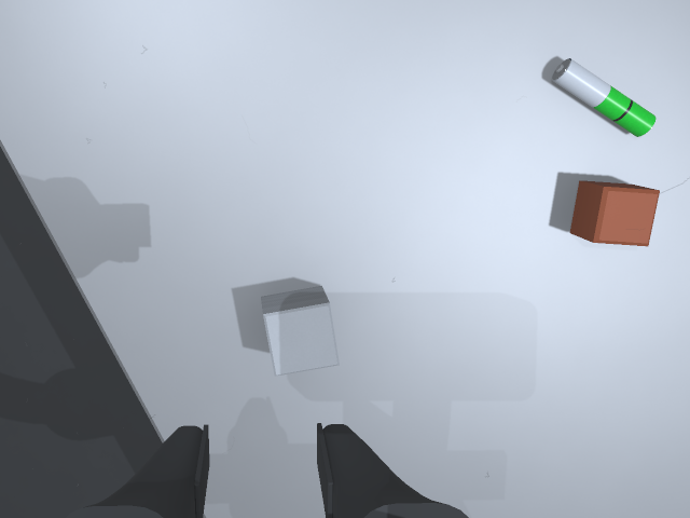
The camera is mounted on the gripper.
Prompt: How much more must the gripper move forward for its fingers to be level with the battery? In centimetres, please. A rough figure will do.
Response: 13 centimetres

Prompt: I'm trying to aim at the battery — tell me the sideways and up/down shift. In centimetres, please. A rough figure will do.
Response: right by 14 centimetres and up by 8 centimetres

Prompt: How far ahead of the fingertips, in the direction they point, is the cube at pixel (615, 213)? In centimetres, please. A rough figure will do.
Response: 12 centimetres

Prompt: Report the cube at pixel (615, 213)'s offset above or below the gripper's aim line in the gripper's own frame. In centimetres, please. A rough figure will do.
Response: up by 4 centimetres

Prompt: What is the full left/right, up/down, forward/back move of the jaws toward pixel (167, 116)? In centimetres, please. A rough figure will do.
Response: left by 4 centimetres, up by 8 centimetres and forward by 14 centimetres

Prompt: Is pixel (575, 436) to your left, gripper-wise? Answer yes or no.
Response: no

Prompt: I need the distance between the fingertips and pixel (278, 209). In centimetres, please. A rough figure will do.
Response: 14 centimetres

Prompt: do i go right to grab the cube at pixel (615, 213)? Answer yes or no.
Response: yes

